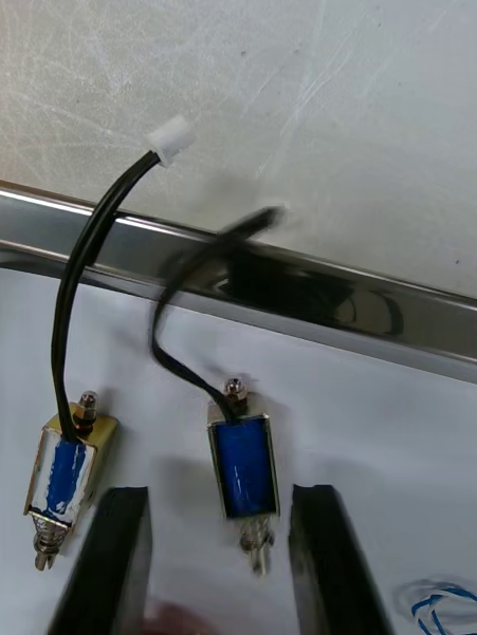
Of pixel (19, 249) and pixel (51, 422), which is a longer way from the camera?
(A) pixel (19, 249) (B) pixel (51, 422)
B
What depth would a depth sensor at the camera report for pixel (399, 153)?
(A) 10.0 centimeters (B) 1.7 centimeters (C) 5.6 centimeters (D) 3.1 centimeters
A
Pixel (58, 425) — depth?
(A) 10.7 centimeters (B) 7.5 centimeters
A
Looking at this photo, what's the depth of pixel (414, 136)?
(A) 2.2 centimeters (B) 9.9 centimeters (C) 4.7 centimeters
B
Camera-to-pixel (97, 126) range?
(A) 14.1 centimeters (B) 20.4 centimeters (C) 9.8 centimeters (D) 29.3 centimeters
C
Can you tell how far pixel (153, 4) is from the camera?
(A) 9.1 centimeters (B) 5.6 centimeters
A
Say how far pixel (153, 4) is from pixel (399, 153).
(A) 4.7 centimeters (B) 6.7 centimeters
B
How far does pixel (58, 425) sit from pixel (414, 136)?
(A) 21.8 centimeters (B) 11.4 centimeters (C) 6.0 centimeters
B
